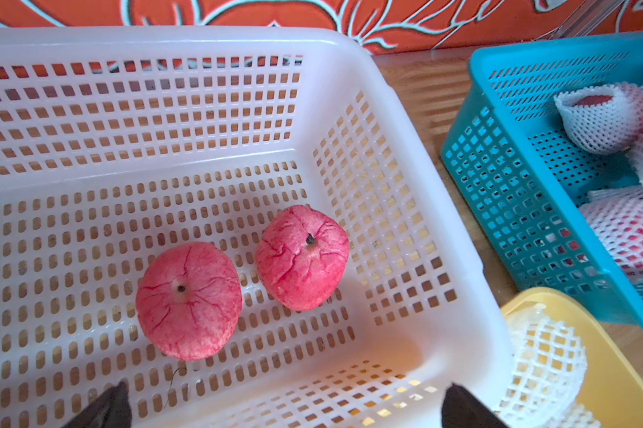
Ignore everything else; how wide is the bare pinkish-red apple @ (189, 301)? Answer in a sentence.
The real width of the bare pinkish-red apple @ (189, 301) is roughly 0.061 meters.
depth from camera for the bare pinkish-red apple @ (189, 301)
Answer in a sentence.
The image puts the bare pinkish-red apple @ (189, 301) at a depth of 0.185 meters.
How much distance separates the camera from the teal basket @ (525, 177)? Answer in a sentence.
The distance between the lens and the teal basket @ (525, 177) is 0.271 meters.
